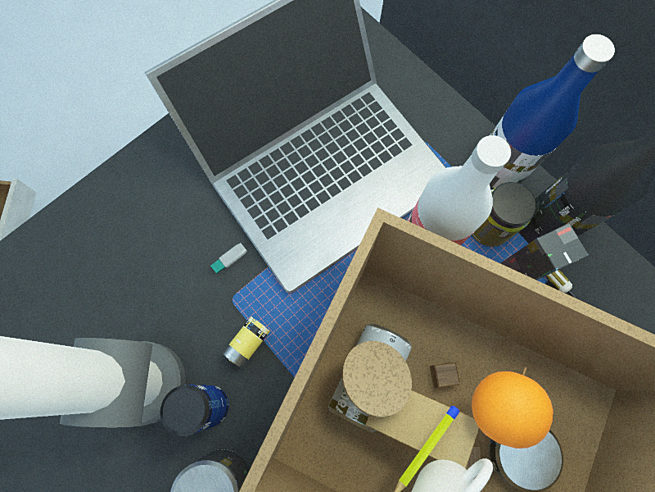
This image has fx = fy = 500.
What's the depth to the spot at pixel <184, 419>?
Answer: 53.6 cm
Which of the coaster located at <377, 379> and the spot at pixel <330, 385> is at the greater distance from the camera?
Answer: the spot at pixel <330, 385>
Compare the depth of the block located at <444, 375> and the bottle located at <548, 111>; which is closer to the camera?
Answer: the bottle
